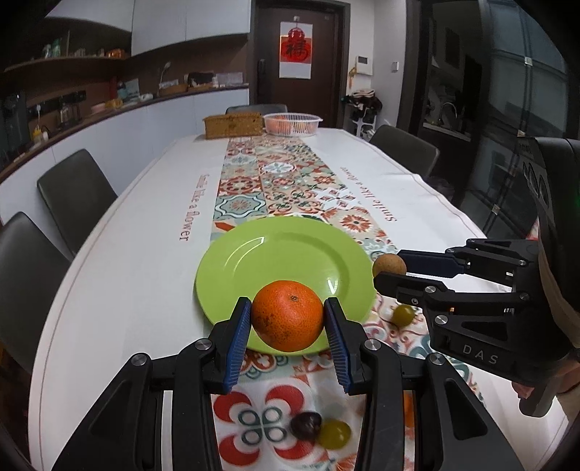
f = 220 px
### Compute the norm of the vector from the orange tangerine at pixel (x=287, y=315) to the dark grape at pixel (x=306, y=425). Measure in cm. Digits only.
11.2

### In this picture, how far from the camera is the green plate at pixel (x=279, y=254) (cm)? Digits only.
30.8

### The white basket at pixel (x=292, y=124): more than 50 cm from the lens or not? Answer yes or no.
yes

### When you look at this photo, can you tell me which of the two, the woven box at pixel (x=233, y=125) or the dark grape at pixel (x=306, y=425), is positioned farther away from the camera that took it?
woven box

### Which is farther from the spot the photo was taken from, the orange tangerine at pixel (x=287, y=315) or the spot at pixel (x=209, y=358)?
orange tangerine at pixel (x=287, y=315)

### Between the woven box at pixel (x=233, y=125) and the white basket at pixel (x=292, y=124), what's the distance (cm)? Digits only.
25.3

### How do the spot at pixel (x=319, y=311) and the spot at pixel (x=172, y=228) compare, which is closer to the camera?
spot at pixel (x=319, y=311)

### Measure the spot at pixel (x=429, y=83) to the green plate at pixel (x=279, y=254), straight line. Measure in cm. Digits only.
209.0

